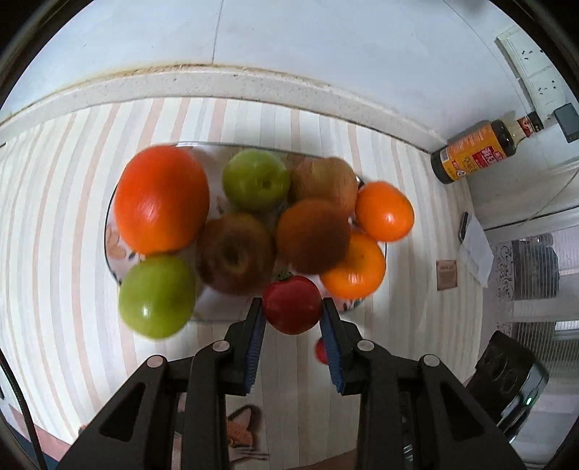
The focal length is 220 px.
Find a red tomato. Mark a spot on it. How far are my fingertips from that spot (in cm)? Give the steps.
Where the fingertips would meet: at (290, 303), depth ≈ 13.1 cm
Red tomato: at (291, 304), depth ≈ 10.4 cm
Forward = object depth - fingertip depth = 10.4 - 13.1 = -2.7 cm
Right of the fingertips ≈ 0.1 cm
Down from the fingertips ≈ -0.6 cm
Distance = sqrt(forward^2 + right^2 + down^2) = sqrt((-2.7)^2 + 0.1^2 + (-0.6)^2) = 2.8 cm
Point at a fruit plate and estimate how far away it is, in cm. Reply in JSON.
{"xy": [203, 311], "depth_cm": 16.6}
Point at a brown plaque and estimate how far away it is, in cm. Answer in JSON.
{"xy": [446, 275], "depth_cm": 30.4}
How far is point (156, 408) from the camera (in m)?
0.043
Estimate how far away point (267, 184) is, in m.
0.160
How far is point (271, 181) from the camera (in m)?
0.160
